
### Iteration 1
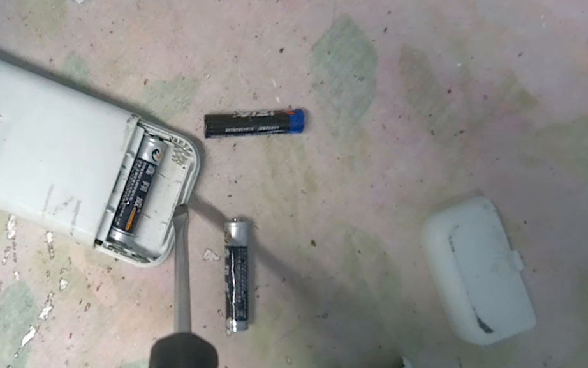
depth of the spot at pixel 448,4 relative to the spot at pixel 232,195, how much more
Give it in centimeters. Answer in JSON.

{"answer_cm": 3.3}

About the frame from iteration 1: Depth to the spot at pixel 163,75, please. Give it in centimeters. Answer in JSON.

{"answer_cm": 18.7}

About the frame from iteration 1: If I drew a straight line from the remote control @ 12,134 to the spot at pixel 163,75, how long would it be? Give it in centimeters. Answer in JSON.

{"answer_cm": 6.9}


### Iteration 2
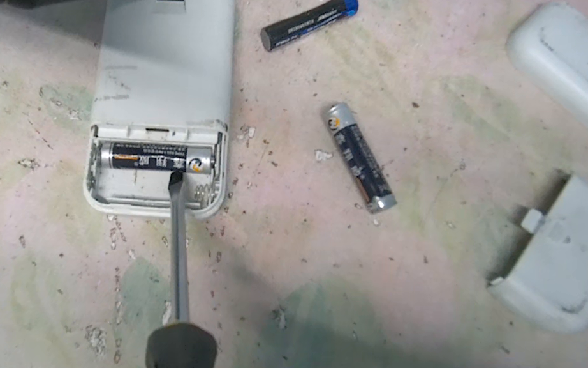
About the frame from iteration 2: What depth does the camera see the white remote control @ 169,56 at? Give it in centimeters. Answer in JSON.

{"answer_cm": 16.8}

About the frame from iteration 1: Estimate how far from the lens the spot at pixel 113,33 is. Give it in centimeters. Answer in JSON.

{"answer_cm": 18.2}

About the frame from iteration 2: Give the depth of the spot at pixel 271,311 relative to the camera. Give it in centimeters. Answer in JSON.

{"answer_cm": 16.1}

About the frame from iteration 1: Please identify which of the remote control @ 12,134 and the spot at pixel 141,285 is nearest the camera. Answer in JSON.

{"answer": "remote control @ 12,134"}

